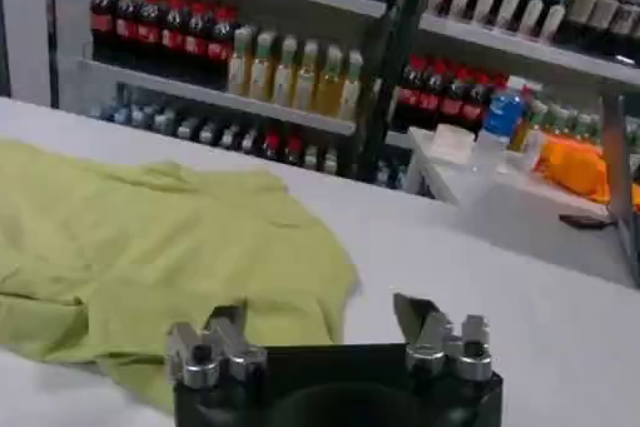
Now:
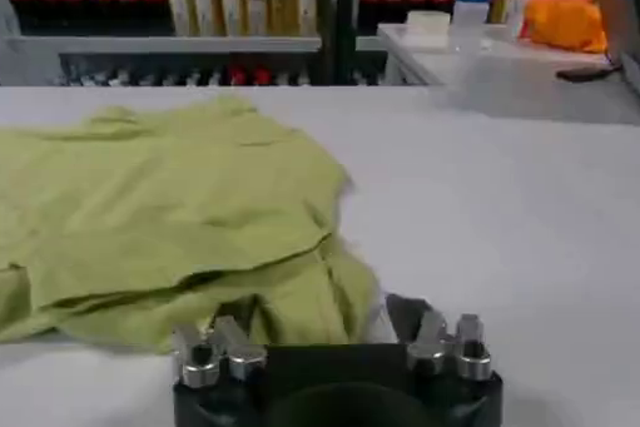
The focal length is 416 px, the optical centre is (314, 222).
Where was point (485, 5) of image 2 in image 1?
[507, 139]
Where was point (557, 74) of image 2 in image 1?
[560, 216]
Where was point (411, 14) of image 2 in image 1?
[440, 126]
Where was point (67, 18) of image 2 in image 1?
[135, 54]
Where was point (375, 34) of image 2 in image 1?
[405, 133]
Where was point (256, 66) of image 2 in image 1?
[290, 133]
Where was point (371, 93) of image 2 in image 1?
[391, 197]
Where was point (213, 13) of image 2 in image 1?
[265, 81]
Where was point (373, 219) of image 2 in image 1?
[372, 323]
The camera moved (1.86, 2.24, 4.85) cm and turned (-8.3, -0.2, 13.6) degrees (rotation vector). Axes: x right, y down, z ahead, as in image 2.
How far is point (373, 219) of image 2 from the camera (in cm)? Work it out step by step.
Match in image 1: (372, 323)
Lens distortion: small
Without the rotation = (372, 323) rotated by (8.3, 0.2, -13.6) degrees = (387, 245)
Disparity in y = 245 - 219 = 26 px
Pixels from centre = 245 - 222 = 23 px
Depth = (focal length * move down - pixels from centre * move ahead) / disparity = (416 * 2.24 - 23 * 4.85) / 26 = (931.84 - 111.55) / 26 = 820.29 / 26 = 31.5 cm
